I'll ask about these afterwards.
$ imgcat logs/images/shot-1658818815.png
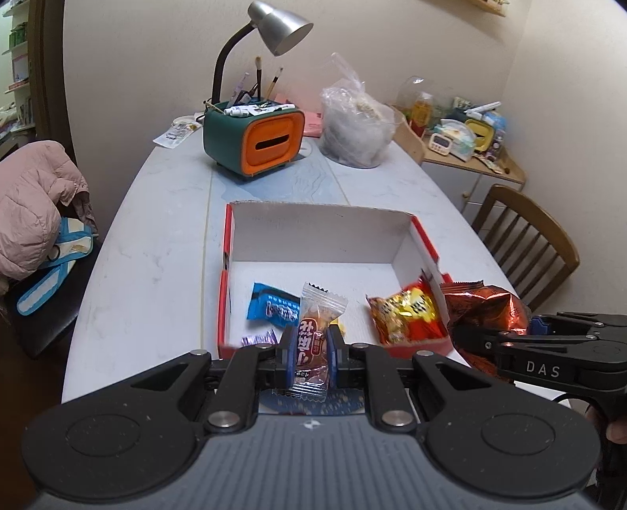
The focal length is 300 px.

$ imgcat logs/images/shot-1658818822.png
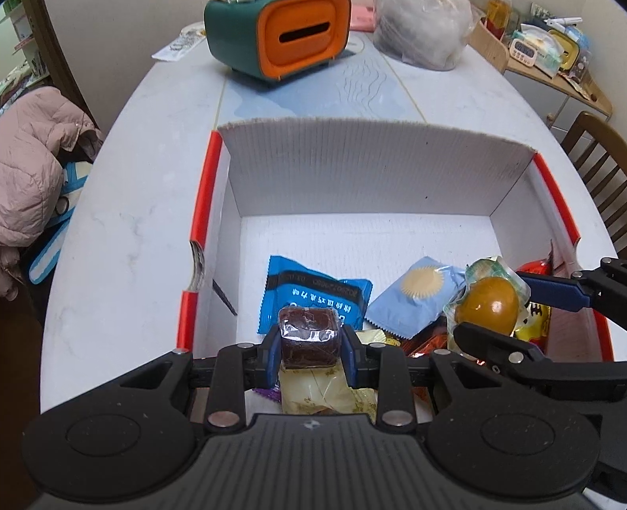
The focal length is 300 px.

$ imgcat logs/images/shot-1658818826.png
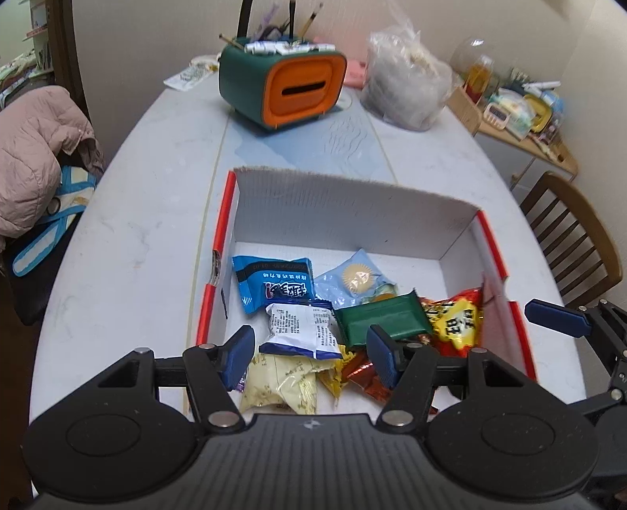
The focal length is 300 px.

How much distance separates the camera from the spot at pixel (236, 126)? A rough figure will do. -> Around 48 centimetres.
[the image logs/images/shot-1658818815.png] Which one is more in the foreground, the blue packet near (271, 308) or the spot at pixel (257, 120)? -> The blue packet near (271, 308).
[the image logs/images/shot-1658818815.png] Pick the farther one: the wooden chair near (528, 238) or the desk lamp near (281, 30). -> The wooden chair.
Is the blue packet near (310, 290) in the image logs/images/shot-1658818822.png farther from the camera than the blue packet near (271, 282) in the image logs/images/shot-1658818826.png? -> No.
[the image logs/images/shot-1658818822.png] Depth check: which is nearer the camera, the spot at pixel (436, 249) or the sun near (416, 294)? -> The sun near (416, 294).
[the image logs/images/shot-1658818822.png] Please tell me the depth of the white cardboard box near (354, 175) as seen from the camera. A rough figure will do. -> Around 24 centimetres.
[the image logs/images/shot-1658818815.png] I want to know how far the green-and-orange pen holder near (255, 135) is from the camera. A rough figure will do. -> Around 54 centimetres.
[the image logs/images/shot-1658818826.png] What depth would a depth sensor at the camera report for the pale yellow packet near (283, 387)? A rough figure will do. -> Around 21 centimetres.
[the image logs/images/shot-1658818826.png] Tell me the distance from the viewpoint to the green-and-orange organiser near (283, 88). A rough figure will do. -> Around 41 centimetres.
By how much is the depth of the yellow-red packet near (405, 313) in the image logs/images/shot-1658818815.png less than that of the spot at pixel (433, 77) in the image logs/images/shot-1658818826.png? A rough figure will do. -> 15 centimetres.
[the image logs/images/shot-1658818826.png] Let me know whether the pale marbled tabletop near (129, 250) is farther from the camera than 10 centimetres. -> Yes.
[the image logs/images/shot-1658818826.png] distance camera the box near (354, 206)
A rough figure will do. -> Around 31 centimetres.
